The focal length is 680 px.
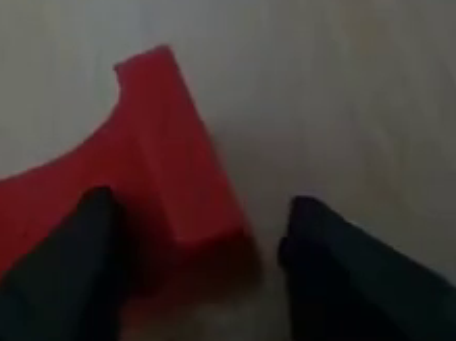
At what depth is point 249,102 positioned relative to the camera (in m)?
0.121

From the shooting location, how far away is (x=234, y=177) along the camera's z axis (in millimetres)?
117

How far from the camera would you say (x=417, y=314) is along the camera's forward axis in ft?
0.238

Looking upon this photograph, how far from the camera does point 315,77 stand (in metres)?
0.121

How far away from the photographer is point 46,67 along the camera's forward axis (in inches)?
5.01

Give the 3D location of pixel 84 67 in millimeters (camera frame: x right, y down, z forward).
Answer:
(-28, -20, 126)

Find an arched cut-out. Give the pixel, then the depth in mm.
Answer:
(15, 227), 105 mm

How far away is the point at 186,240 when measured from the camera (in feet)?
0.301

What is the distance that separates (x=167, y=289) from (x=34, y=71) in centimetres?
5.3

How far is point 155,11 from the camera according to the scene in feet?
0.421

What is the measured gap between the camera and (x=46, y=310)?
6.8 cm

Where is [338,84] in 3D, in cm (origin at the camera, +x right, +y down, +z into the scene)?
(1.9, -1.5, 12.0)
